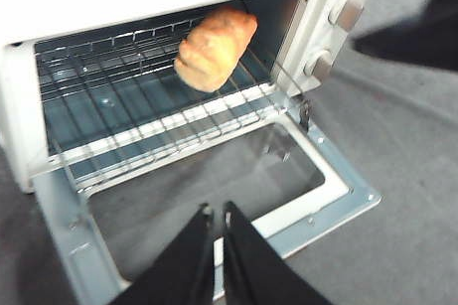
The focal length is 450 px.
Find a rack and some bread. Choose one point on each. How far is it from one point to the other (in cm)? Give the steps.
Rack: at (119, 109), depth ≈ 48.0 cm
Bread: at (208, 57), depth ≈ 43.3 cm
Offset in the image plane ≈ 10.8 cm
Depth offset = 48.0 − 43.3 = 4.7 cm
Total distance = √(offset in the image plane² + depth offset²) = √(10.8² + 4.7²) = 11.8 cm
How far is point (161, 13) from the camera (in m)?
0.325
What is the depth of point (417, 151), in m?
0.562
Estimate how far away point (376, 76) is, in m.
0.647
